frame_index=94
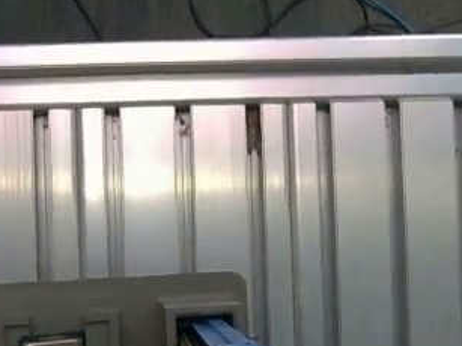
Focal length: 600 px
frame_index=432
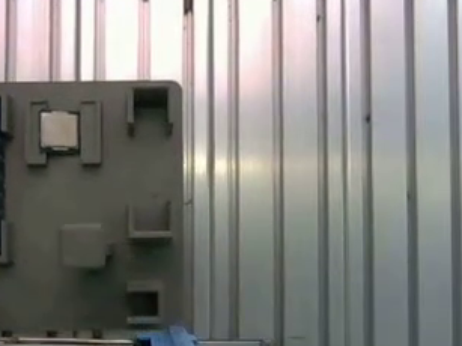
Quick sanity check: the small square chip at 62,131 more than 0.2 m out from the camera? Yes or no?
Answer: yes
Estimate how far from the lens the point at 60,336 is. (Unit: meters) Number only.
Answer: 0.486
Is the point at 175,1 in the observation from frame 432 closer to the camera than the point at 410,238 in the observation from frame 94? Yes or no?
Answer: no
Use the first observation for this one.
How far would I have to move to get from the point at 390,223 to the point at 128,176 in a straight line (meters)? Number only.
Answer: 0.152
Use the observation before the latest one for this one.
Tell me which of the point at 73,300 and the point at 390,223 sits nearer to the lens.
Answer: point at 73,300
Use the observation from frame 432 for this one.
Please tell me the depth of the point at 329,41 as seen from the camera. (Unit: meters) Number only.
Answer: 0.574
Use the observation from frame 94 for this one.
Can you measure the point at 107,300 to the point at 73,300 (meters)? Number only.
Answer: 0.019
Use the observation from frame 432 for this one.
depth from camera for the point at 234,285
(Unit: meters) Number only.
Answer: 0.528
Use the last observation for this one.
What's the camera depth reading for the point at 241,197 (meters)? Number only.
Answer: 0.539
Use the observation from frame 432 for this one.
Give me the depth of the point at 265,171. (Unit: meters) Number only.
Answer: 0.547
